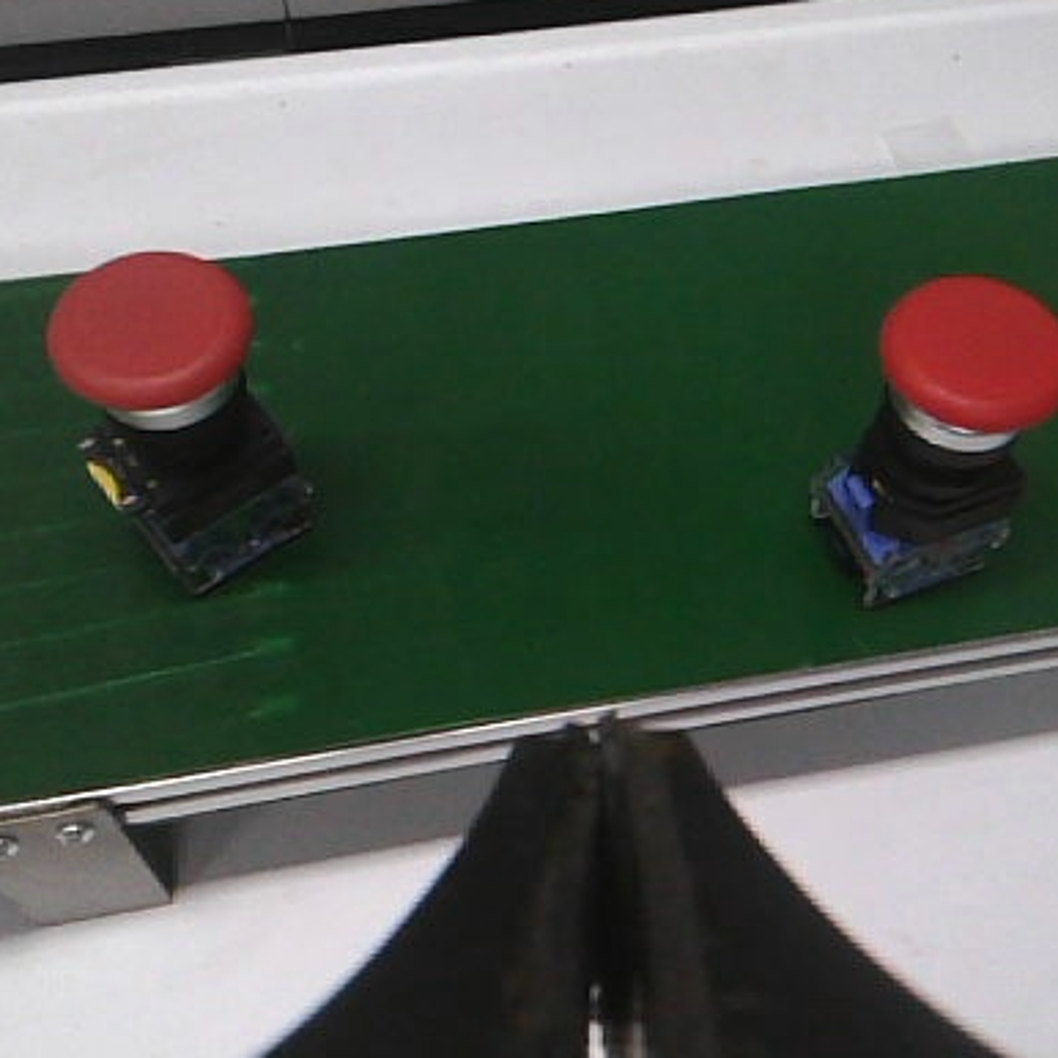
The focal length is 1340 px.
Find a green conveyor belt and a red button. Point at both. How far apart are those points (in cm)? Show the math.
Green conveyor belt: at (563, 426), depth ≈ 34.2 cm
Red button: at (146, 330), depth ≈ 25.8 cm
Gap in the image plane ≈ 7.9 cm
Depth gap = 34.2 - 25.8 = 8.4 cm
Total distance = sqrt(gap in the image plane^2 + depth gap^2) = sqrt(7.9^2 + 8.4^2) = 11.5 cm
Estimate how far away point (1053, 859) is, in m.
0.359
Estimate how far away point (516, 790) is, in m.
0.105
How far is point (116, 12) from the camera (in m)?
0.494
